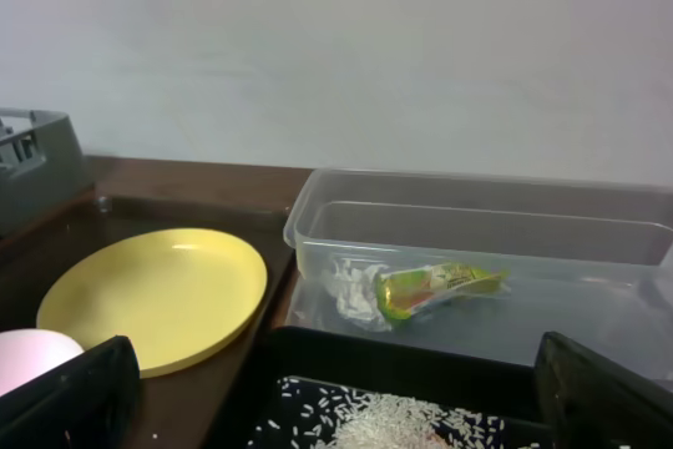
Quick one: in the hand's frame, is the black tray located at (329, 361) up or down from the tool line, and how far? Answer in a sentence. The up/down offset of the black tray located at (329, 361) from the tool axis, in the gripper frame, is 5.1 inches down.
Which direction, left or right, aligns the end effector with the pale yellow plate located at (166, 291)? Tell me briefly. Left for the pale yellow plate located at (166, 291).
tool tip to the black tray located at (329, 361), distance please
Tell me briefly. Around 7.6 inches, I'd say.
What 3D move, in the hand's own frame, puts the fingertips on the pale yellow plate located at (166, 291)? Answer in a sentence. It's 5.8 inches to the left, 5.4 inches down and 9.3 inches forward.
